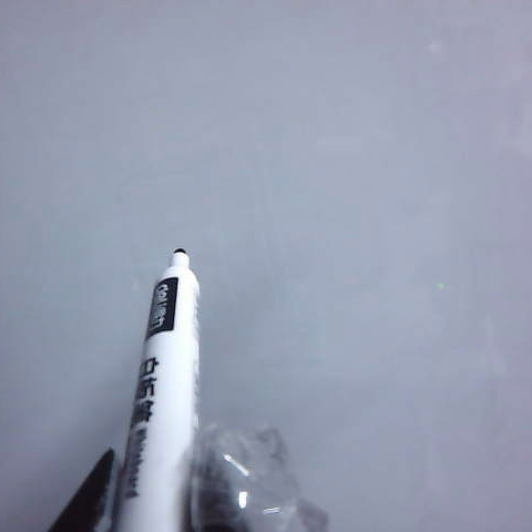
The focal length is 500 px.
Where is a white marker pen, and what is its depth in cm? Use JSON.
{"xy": [153, 493], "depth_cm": 8.5}
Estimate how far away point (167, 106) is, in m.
0.300
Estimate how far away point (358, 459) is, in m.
0.350
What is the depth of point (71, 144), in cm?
33.0
